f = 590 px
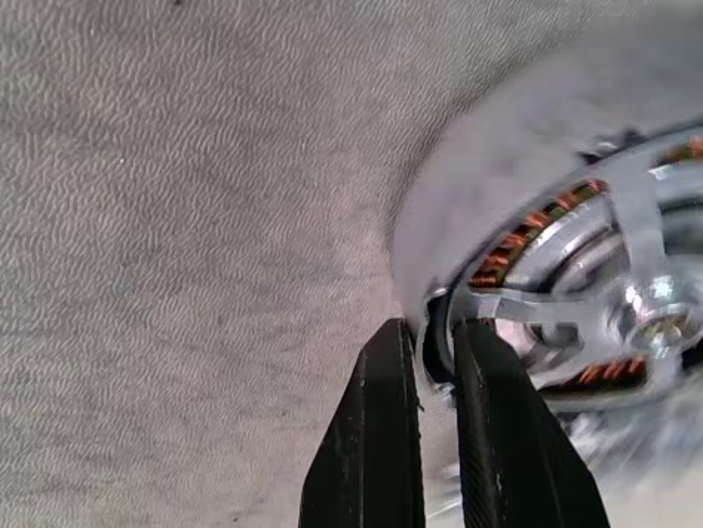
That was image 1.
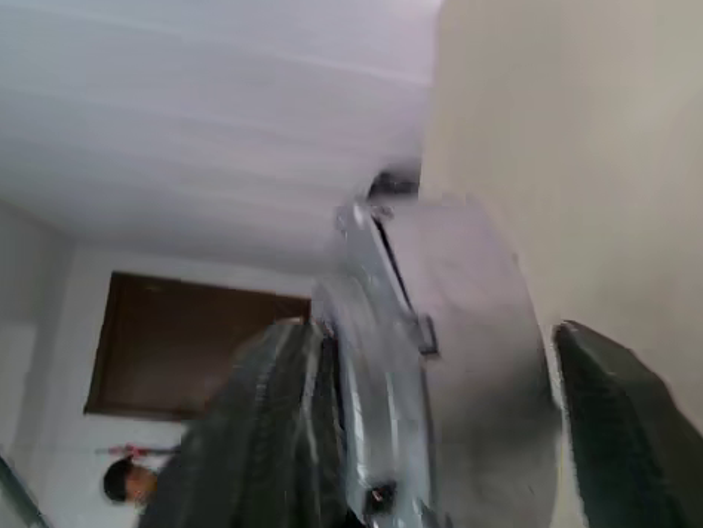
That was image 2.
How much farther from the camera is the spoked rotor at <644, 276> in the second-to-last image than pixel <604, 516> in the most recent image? 2.1 cm.
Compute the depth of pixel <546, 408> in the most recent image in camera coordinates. 9.6 cm.
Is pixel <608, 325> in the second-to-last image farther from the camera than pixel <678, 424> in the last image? Yes.
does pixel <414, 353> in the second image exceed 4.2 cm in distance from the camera Yes.
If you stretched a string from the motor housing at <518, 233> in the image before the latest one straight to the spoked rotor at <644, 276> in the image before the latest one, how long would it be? 2.6 cm.
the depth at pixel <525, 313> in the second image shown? 9.8 cm.
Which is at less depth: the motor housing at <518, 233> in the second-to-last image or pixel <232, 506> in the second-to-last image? The motor housing at <518, 233> in the second-to-last image.
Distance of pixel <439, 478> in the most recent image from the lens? 9.2 cm.
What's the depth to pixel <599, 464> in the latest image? 8.1 cm.
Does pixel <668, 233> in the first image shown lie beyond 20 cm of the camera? No.
